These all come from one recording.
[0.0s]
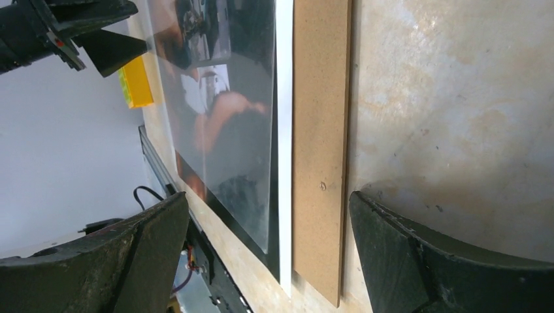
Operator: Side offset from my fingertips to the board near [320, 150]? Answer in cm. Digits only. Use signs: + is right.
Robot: +2.8
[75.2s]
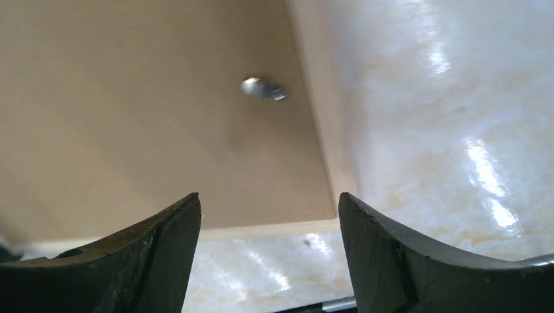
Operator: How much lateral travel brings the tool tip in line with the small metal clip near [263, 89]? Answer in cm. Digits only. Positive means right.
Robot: -0.3
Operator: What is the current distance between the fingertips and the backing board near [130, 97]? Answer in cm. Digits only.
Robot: 9.5
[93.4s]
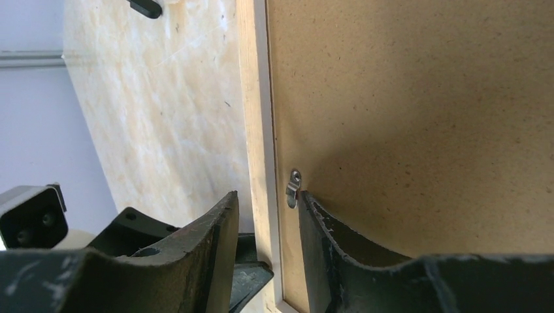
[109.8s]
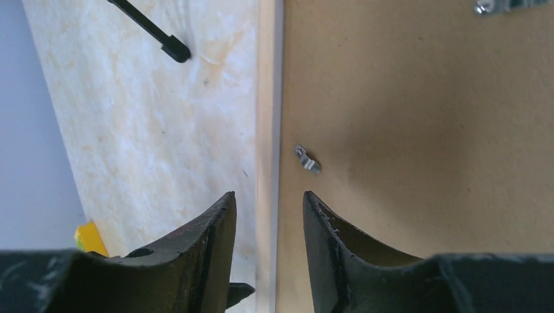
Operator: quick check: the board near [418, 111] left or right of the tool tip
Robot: right
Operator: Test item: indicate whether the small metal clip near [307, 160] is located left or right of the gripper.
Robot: right
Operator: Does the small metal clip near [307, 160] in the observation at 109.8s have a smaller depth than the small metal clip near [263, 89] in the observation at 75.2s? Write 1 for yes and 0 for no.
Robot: 0
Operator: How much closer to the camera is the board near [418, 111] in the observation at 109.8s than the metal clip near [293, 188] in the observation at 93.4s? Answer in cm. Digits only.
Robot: 2.1
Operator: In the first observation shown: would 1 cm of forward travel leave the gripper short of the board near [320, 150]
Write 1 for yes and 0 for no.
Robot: 1
